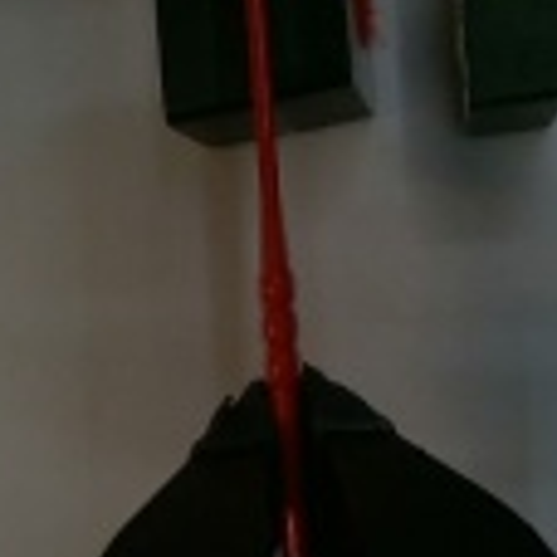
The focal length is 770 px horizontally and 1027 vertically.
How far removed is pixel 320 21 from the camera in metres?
0.164

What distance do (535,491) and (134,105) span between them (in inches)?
5.32

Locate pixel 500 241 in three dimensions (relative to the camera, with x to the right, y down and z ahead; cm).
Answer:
(5.7, -0.7, 19.7)

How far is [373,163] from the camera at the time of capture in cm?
20.5

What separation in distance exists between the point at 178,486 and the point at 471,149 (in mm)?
128

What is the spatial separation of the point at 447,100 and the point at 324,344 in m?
0.057

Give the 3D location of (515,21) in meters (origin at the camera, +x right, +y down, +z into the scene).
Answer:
(0.047, -0.038, 0.155)

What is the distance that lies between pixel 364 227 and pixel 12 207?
0.107 m

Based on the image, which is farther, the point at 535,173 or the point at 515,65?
the point at 535,173

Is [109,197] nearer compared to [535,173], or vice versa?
[535,173]

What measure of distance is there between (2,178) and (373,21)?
0.116 meters

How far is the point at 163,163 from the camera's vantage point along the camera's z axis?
219 millimetres

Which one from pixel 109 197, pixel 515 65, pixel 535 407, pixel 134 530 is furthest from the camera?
pixel 109 197

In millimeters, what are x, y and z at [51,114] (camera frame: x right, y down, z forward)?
(-68, -37, 228)

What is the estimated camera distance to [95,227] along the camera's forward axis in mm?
224

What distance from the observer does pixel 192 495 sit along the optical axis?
0.094 m

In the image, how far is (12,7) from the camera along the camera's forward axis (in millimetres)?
231

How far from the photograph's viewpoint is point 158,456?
219mm

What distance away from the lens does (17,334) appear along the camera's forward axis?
0.230 meters

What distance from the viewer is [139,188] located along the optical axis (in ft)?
0.725

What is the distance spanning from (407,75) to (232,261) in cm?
6.0

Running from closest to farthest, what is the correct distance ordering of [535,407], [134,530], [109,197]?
1. [134,530]
2. [535,407]
3. [109,197]

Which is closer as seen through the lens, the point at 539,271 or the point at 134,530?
the point at 134,530
